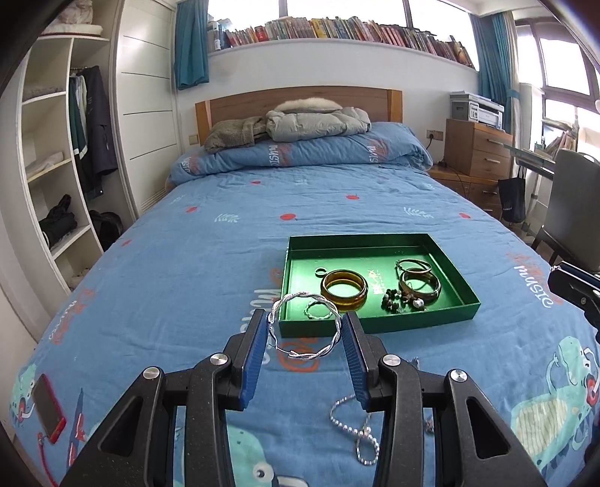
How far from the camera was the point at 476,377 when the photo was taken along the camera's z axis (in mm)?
204

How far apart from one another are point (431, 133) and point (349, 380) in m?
2.011

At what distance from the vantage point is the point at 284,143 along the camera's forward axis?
115.3 cm

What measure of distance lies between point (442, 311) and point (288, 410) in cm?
23.5

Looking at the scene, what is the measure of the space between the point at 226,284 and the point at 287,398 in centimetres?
23.8

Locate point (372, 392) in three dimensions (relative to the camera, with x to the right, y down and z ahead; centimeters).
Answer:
(2.1, 4.3, 6.2)

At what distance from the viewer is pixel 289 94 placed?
4.472 feet

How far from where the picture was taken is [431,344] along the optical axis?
0.856ft

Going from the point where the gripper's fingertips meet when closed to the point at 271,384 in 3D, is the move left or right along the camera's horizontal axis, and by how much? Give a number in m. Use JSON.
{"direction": "left", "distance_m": 0.039}

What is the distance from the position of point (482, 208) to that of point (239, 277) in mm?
1921

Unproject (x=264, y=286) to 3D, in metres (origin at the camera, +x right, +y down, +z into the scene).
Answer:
(-0.069, 0.053, 0.385)

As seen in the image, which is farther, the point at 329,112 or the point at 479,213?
the point at 329,112

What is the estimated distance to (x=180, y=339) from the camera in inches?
11.46

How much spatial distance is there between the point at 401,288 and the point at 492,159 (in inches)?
68.96

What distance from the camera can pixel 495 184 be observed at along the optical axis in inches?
51.89

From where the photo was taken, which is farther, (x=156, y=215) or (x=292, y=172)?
(x=292, y=172)

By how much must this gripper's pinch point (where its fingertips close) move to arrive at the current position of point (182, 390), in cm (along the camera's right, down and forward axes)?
(-4.0, 0.9, -7.3)

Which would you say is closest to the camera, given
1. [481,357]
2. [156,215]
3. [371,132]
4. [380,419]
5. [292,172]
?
[380,419]

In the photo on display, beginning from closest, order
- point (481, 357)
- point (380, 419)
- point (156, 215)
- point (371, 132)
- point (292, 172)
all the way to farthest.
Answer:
point (380, 419) → point (481, 357) → point (156, 215) → point (292, 172) → point (371, 132)

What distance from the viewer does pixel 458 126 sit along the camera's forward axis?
1316 mm

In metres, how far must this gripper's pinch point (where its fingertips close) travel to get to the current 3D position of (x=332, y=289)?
0.238

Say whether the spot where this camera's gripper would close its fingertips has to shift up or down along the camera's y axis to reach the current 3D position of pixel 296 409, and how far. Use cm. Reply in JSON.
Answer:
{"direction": "down", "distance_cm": 13.4}

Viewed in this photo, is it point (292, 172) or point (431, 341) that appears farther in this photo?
point (292, 172)

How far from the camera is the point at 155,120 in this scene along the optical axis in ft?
3.842

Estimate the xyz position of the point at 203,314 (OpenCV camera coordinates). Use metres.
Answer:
(-0.162, 0.094, 0.336)

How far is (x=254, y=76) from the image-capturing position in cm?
130.7

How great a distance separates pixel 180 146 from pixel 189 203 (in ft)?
3.895
